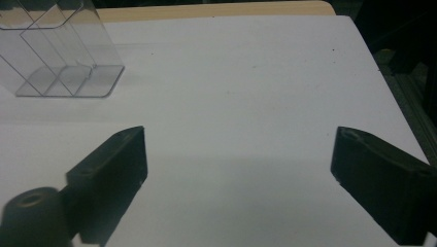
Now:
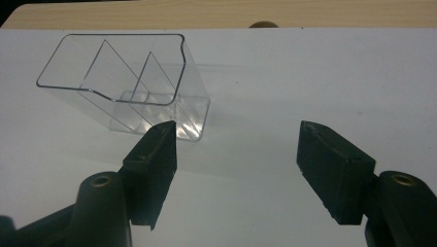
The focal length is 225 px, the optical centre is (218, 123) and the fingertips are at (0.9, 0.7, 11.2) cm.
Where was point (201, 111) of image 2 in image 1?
[113, 75]
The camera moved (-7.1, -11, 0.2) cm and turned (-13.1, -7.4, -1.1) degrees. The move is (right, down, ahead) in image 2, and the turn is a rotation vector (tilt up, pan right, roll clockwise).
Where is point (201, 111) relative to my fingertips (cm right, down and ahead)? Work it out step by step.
Match in image 1: (113, 75)
Lens distortion: small
Without the rotation = (113, 75) rotated by (13.1, 7.4, 1.1) degrees = (141, 20)
Parallax in y = 20 - 111 = -91 px
Pixels from centre = 20 - 123 = -103 px
Depth = (focal length * move down - pixels from centre * move ahead) / parallax = (225 * (-11) - (-103) * 0.2) / (-91) = (-2475 - (-20.6)) / (-91) = -2454.4 / (-91) = 27.0 cm
Right of the camera = (x - centre x) * depth / focal length = (201 - 218) * 27.0 / 225 = -2.0 cm
Down from the camera = (y - centre y) * depth / focal length = (111 - 123) * 27.0 / 225 = -1.4 cm
Offset = (right, down, depth) - fingertips = (-2.0, -1.4, 27.0) - (0.9, 0.7, 11.2) = (-2.9, -2.1, 15.8) cm
Between the fingers? no
